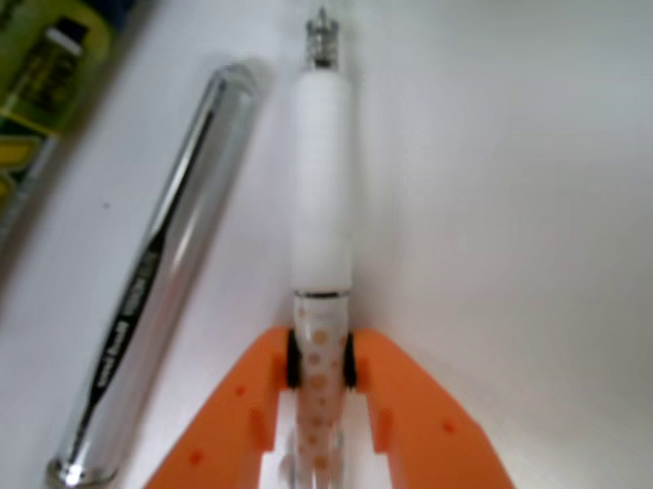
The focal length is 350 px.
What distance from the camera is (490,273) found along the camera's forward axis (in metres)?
0.071

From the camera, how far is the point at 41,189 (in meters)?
0.069

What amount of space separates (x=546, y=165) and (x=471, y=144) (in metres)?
0.016

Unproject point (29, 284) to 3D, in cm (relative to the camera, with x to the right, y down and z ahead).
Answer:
(-6.2, 0.7, 7.0)

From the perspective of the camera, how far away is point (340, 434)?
70 mm

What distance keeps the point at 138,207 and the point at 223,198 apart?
0.017 metres

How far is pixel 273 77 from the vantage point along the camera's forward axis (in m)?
0.067

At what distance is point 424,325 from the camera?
0.071 m

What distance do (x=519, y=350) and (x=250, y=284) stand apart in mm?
57

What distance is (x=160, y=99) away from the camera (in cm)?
6.8

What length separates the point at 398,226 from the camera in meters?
0.070

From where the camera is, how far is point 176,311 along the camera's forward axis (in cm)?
6.7

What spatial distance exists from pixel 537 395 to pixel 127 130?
0.099 metres

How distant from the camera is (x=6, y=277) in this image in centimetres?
7.0

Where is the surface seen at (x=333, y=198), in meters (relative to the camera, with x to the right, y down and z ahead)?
(-0.001, -0.010, 0.066)

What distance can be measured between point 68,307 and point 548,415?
0.101 m

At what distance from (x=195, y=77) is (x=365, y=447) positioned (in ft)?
0.266

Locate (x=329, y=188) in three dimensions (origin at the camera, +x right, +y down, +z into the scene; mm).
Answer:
(-2, -12, 66)
